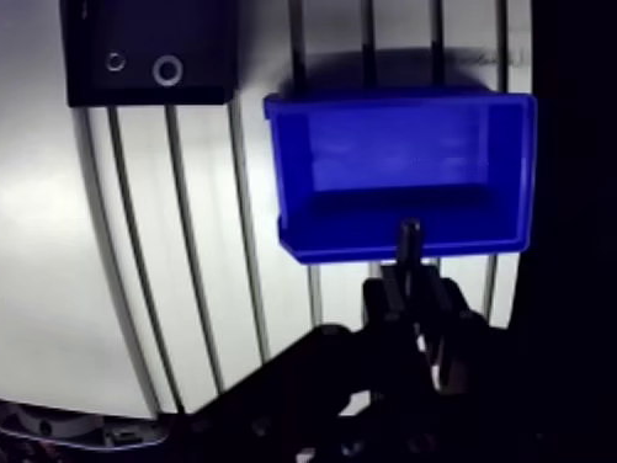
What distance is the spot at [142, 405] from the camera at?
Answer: around 0.441 metres
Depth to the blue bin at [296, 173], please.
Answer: around 0.334 metres
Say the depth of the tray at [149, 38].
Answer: around 0.314 metres
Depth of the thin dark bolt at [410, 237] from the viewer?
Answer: around 0.169 metres
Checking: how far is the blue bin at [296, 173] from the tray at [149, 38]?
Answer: around 0.149 metres
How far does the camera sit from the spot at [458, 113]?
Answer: around 0.329 metres
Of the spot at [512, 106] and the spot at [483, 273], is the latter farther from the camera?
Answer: yes
